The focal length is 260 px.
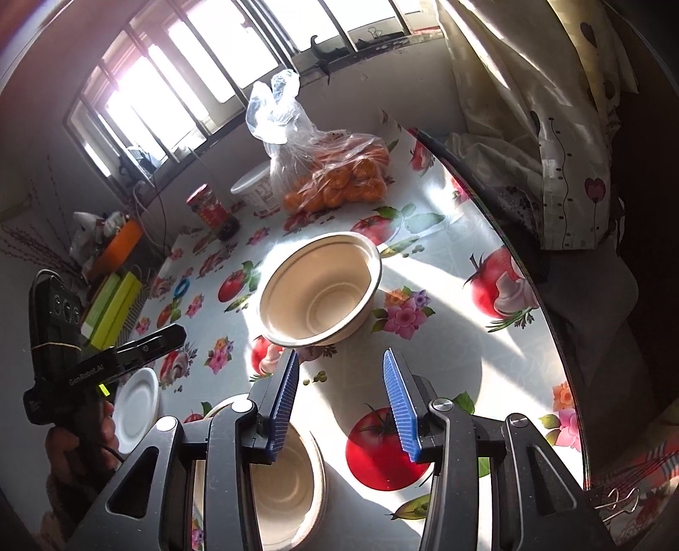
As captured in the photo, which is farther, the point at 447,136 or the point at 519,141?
the point at 447,136

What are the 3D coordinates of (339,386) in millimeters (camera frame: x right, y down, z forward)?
(0, 86, 220)

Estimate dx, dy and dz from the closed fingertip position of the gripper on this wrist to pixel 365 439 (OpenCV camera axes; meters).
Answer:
(0.019, 0.081, 0.050)

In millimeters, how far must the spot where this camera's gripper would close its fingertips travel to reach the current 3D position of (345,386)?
101

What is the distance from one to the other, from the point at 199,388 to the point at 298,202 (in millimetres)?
334

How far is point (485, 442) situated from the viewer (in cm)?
6.2

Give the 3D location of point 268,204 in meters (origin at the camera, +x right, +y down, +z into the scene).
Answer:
(-0.149, -0.176, 0.516)

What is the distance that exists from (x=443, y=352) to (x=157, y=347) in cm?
23.1

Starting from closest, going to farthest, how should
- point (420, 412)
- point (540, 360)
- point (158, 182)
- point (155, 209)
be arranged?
1. point (420, 412)
2. point (540, 360)
3. point (158, 182)
4. point (155, 209)

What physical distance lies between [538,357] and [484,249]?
116mm

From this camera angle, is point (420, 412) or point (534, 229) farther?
point (534, 229)

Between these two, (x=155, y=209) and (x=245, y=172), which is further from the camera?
(x=155, y=209)

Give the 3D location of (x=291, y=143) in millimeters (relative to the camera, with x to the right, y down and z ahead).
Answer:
(-79, -240, 380)

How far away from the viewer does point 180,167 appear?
0.593 meters

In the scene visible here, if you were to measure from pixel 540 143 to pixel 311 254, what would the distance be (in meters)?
0.408

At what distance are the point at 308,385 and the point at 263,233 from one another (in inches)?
13.62

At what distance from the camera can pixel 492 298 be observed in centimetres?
19.7

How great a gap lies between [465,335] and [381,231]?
0.585ft

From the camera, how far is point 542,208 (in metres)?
0.338

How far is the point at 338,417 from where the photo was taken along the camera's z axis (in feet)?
0.660

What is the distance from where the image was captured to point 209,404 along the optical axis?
0.906ft

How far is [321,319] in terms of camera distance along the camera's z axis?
274 mm

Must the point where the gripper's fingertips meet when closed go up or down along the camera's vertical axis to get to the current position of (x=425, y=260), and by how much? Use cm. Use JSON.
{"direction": "up", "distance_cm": 6.6}

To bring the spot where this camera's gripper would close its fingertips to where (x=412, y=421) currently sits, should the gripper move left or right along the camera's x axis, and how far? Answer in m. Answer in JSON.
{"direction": "right", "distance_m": 0.022}

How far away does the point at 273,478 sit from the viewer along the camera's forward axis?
183mm

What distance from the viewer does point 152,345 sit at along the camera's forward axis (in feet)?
0.543

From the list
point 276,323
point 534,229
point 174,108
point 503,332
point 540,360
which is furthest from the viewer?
point 174,108
